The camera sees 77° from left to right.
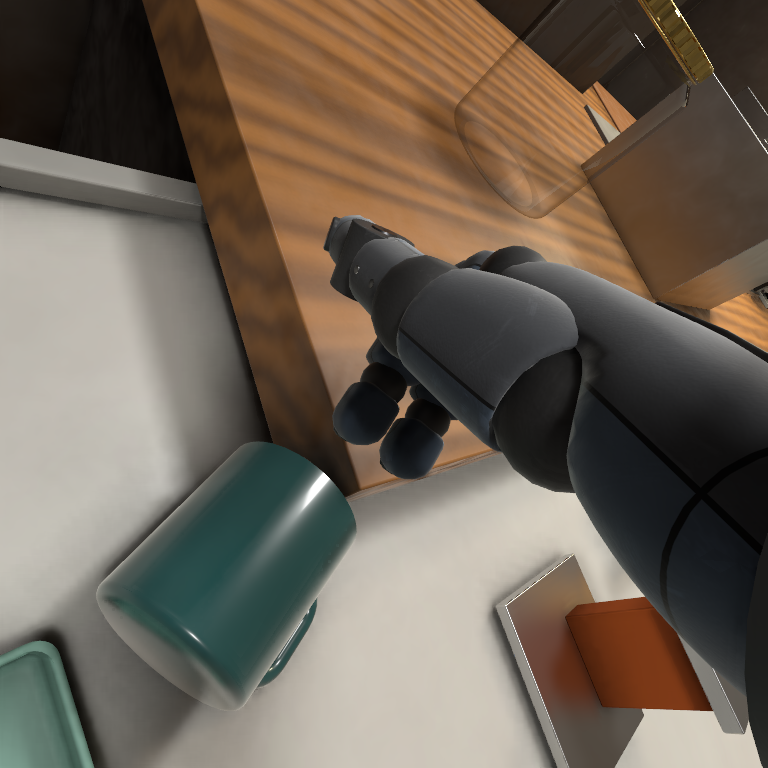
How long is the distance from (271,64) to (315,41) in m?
0.093

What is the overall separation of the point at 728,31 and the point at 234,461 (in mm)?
2697

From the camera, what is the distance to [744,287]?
1.043m

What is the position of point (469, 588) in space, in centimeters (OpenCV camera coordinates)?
(7.4, 17.7, 41.4)

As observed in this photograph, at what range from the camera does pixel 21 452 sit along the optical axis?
25.1 cm

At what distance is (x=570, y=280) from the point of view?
0.087 m

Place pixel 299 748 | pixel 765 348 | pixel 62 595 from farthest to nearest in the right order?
pixel 765 348 → pixel 299 748 → pixel 62 595

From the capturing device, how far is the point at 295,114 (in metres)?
0.367

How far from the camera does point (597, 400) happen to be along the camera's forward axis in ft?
0.204

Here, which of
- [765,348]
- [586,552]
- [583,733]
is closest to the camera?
[583,733]

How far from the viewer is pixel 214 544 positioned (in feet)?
0.707

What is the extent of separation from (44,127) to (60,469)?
0.803 metres

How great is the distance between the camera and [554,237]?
642mm

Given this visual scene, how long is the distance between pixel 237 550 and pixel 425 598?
8.39 inches

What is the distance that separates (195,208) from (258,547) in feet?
0.895

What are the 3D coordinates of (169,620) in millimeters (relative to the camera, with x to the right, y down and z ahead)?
(-85, 94, 191)

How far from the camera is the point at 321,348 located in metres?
0.281

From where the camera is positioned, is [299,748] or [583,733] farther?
[583,733]

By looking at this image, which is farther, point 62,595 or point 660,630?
point 660,630

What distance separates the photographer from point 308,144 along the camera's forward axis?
1.186 feet

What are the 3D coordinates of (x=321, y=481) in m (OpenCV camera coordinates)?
(-0.033, 0.052, 0.255)

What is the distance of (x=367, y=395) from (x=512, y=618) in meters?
0.351

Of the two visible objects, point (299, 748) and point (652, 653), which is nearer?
point (299, 748)
